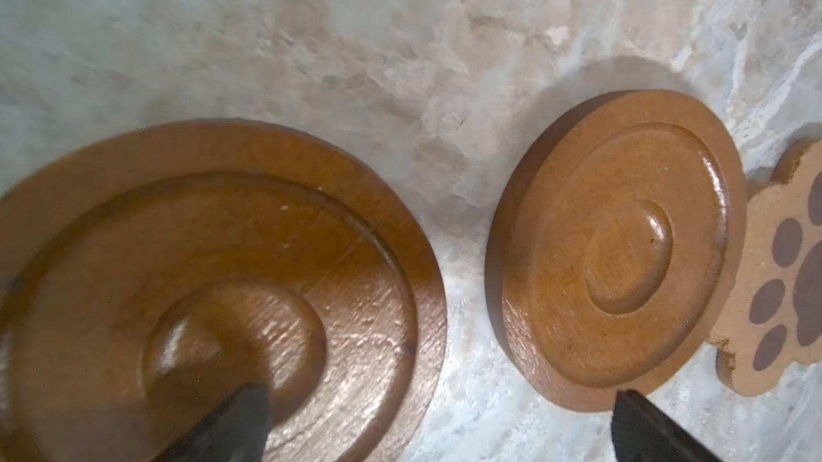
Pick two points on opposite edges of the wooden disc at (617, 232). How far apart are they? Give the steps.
Actual size ≈ 11.3 cm
Edges: (569, 408), (657, 91)
Apparent size = √((657 − 569)² + (408 − 91)²) = 329 px
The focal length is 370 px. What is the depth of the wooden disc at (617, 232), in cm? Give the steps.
Depth = focal length × actual size / apparent size = 370 × 11.3 / 329 = 12.7 cm
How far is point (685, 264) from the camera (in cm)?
15.2
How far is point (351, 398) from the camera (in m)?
0.11
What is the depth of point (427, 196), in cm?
11.4
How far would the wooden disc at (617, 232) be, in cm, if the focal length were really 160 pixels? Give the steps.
Depth = focal length × actual size / apparent size = 160 × 11.3 / 329 = 5.5 cm
